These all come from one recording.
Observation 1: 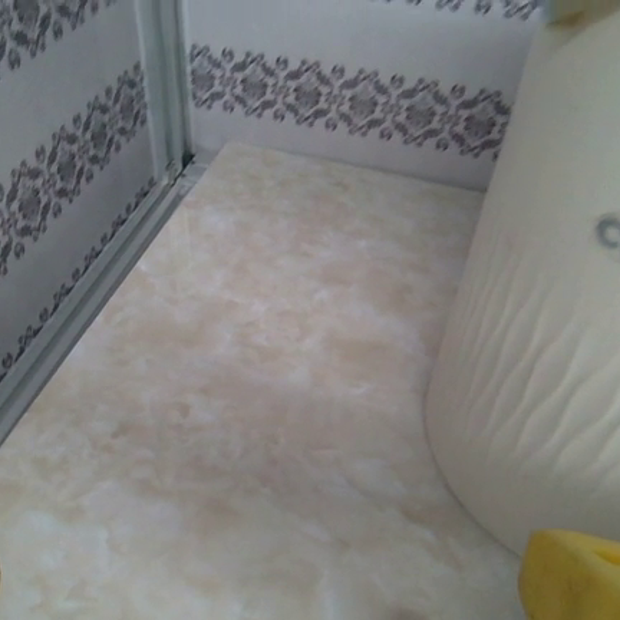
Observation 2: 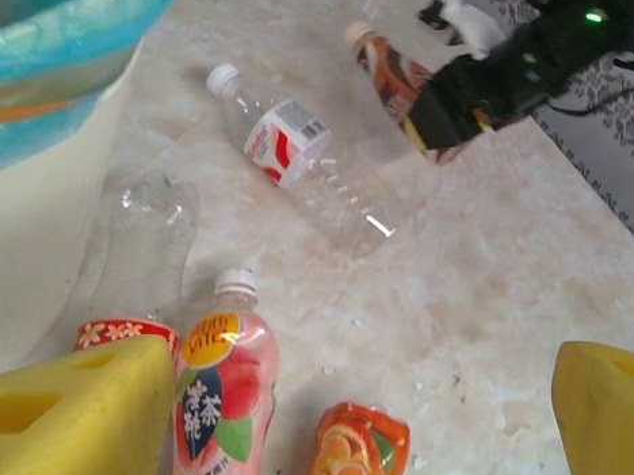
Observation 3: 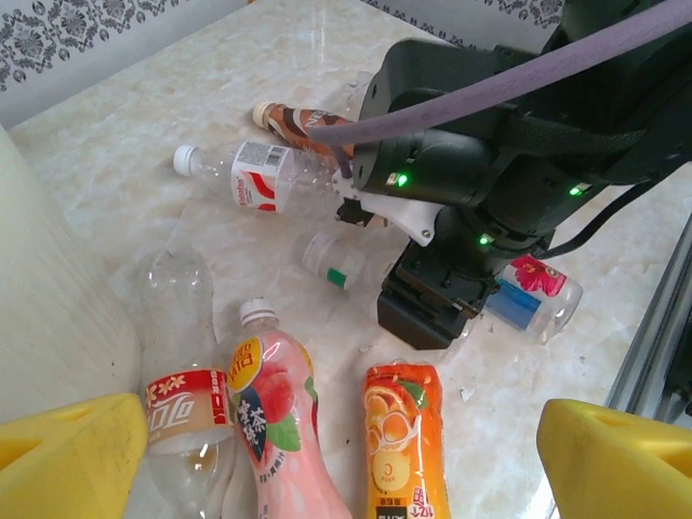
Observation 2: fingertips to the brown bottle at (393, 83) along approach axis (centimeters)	40
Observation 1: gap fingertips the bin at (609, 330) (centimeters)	19
